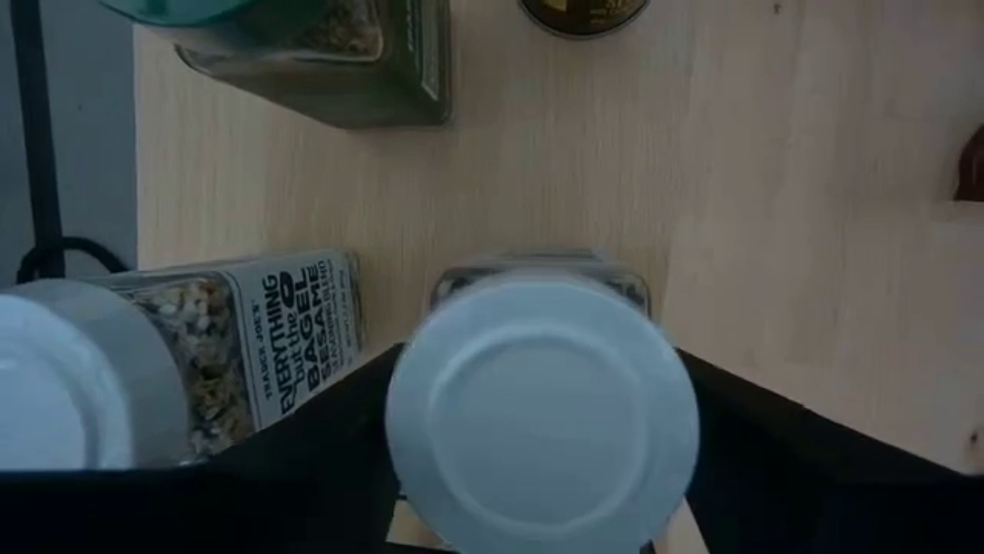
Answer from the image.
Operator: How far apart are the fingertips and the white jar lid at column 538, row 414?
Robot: It measures 39 millimetres.
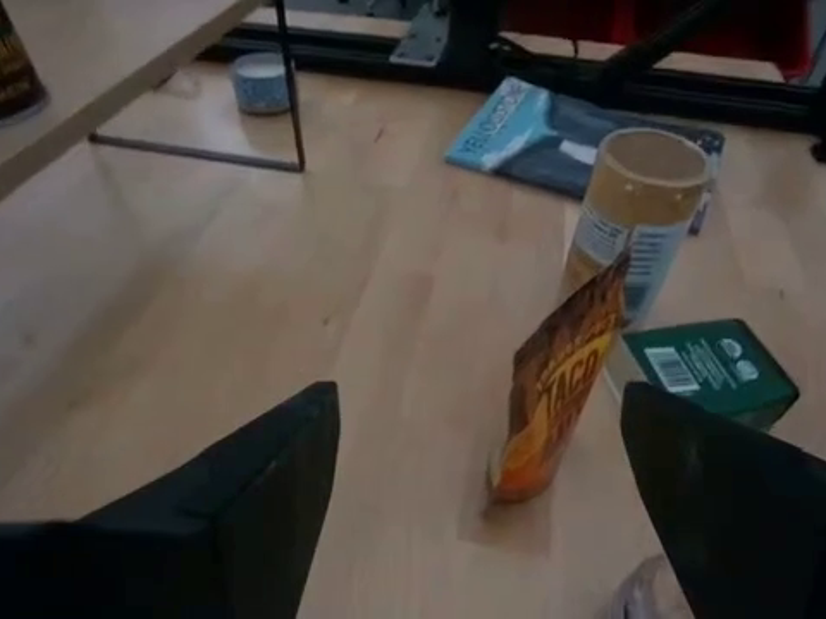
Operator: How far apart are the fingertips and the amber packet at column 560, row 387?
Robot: It measures 116 millimetres.
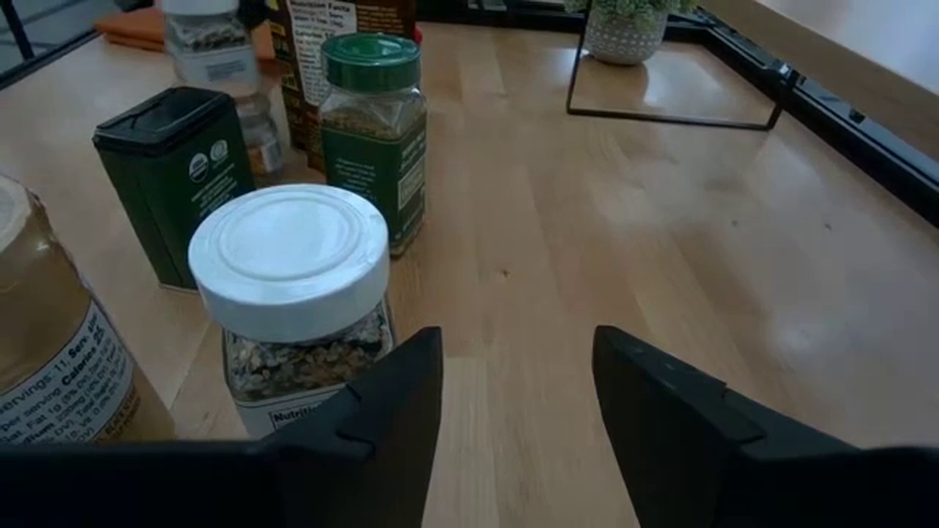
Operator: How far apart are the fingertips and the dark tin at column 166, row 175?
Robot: It measures 175 millimetres.
